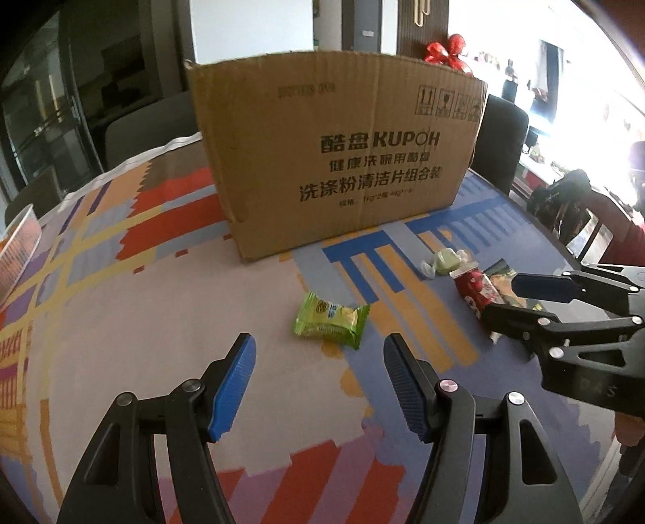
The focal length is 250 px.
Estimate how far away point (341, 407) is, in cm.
12.8
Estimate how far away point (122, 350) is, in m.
0.14
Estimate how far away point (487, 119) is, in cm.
47.0
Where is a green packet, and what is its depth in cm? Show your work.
Location: (321, 319)
Opposite edges: (298, 311), (363, 327)
Size in the image = sqrt((363 - 298)^2 + (327 - 311)^2) = 67 px
Actual size: about 4.2 cm
Depth = focal length * actual size / size in the image = 250 * 4.2 / 67 = 15.7 cm
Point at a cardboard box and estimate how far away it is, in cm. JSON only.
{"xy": [321, 144], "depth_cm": 13.8}
